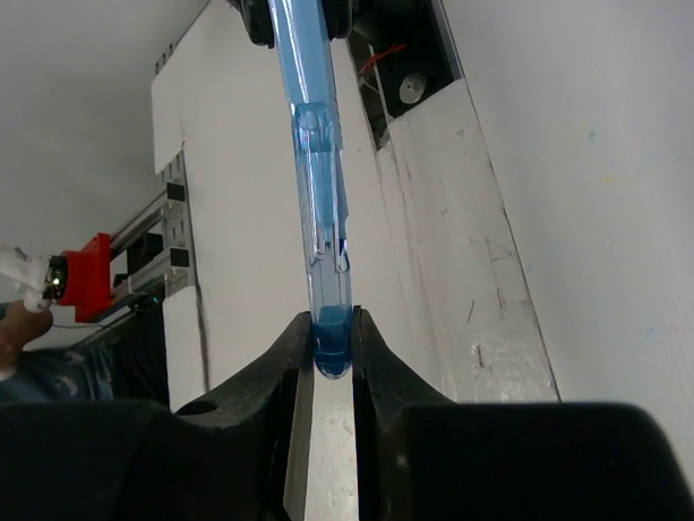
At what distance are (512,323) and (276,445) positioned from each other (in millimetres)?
303

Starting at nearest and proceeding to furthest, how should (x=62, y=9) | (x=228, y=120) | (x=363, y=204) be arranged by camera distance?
(x=363, y=204) → (x=228, y=120) → (x=62, y=9)

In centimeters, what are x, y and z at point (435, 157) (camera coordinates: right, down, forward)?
(7.8, -9.1, 39.6)

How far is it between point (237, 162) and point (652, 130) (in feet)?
1.607

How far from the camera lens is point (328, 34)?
122 millimetres

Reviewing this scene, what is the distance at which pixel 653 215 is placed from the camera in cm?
28.0

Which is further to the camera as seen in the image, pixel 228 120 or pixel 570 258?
pixel 228 120

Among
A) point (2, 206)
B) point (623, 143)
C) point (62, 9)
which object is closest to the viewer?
point (623, 143)

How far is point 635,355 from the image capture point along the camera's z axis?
11.10 inches

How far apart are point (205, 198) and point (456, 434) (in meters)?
0.688

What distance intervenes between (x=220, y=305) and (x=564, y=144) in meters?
0.477

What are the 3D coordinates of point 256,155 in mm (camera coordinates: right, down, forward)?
(-120, -138, 591)

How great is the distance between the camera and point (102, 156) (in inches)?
43.01

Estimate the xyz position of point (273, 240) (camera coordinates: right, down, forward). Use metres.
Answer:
(-0.091, -0.024, 0.554)

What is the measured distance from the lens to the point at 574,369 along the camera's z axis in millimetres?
306

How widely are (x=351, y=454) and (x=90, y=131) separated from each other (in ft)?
3.097

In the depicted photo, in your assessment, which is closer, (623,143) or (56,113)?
(623,143)

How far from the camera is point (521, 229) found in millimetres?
339

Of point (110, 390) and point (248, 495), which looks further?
point (110, 390)

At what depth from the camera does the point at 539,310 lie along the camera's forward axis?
0.326m

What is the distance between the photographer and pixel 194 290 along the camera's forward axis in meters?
0.664

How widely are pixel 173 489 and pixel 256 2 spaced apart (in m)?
0.118

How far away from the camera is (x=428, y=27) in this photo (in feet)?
1.335
